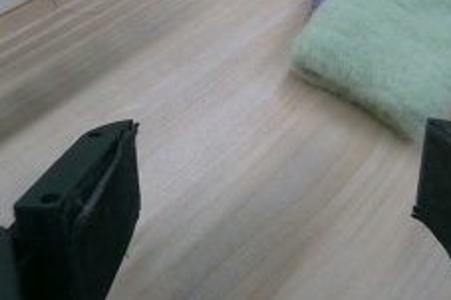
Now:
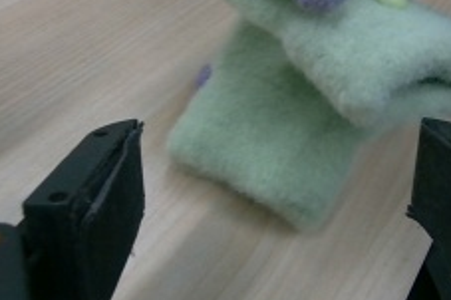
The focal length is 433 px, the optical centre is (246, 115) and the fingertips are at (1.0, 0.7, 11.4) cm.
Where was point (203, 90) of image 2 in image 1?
[327, 3]
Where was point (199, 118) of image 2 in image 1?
[325, 27]
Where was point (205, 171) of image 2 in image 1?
[329, 77]
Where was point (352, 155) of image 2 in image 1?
out of view
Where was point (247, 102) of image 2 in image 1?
[371, 16]
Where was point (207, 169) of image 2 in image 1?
[332, 75]
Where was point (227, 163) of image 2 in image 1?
[352, 71]
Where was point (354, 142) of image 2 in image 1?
out of view
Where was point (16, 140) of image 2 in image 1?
[149, 39]
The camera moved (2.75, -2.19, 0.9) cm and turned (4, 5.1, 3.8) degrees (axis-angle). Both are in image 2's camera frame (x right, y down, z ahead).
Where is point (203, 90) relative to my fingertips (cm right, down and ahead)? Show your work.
In image 1: (327, 3)
Lens distortion: small
With the camera's turn undone = (327, 3) rotated by (-4, -5.1, -3.8) degrees = (280, 32)
Parallax in x = 280 - 203 = 77 px
Pixels from centre = 280 - 246 = 34 px
Depth = (focal length * move right - pixels from centre * move ahead) / parallax = (433 * 2.75 - 34 * 0.9) / 77 = (1190.75 - 30.6) / 77 = 1160.15 / 77 = 15.1 cm
Right of the camera = (x - centre x) * depth / focal length = (203 - 246) * 15.1 / 433 = -1.5 cm
Down from the camera = (y - centre y) * depth / focal length = (90 - 115) * 15.1 / 433 = -0.9 cm
From the fingertips = (right, down, depth) - fingertips = (-1.5, -0.9, 15.1) - (1.0, 0.7, 11.4) = (-2.5, -1.6, 3.7) cm
Between the fingers? no
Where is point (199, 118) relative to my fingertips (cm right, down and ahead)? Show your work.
In image 1: (325, 27)
Lens distortion: small
With the camera's turn undone = (325, 27) rotated by (-4, -5.1, -3.8) degrees = (280, 55)
Parallax in x = 280 - 199 = 81 px
Pixels from centre = 280 - 246 = 34 px
Depth = (focal length * move right - pixels from centre * move ahead) / parallax = (433 * 2.75 - 34 * 0.9) / 81 = (1190.75 - 30.6) / 81 = 1160.15 / 81 = 14.3 cm
Right of the camera = (x - centre x) * depth / focal length = (199 - 246) * 14.3 / 433 = -1.6 cm
Down from the camera = (y - centre y) * depth / focal length = (118 - 115) * 14.3 / 433 = 0.1 cm
From the fingertips = (right, down, depth) - fingertips = (-1.6, 0.1, 14.3) - (1.0, 0.7, 11.4) = (-2.6, -0.6, 2.9) cm
Between the fingers? no
